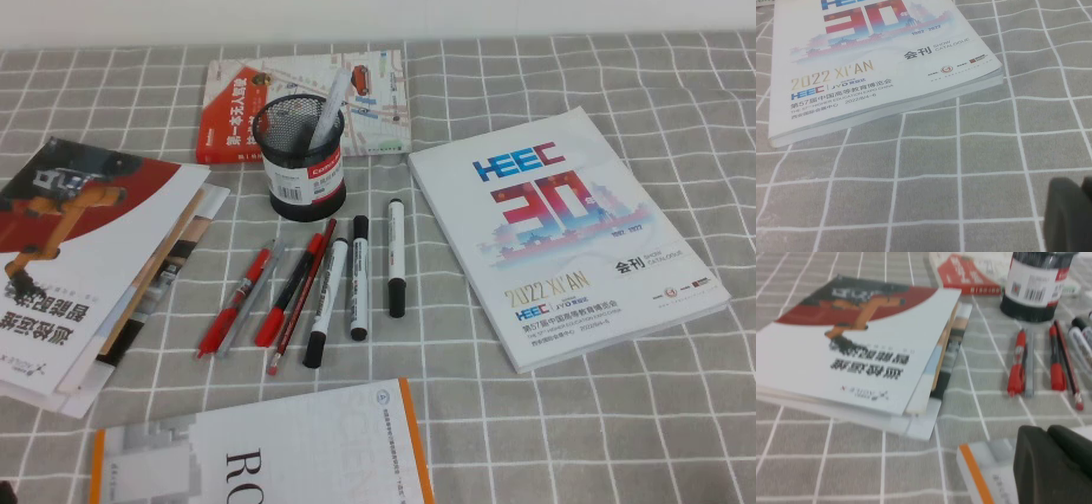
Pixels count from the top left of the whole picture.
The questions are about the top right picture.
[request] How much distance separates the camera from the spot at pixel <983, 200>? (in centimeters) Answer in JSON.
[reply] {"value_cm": 26.1}
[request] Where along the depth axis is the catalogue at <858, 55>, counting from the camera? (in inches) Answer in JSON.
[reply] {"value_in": 15.5}
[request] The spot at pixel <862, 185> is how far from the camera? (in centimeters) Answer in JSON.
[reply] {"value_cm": 28.9}
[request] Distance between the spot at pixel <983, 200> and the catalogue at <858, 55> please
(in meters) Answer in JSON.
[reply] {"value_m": 0.209}
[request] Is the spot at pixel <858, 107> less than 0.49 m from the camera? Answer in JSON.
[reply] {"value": true}
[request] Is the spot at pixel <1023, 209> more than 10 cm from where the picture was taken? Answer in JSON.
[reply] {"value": true}
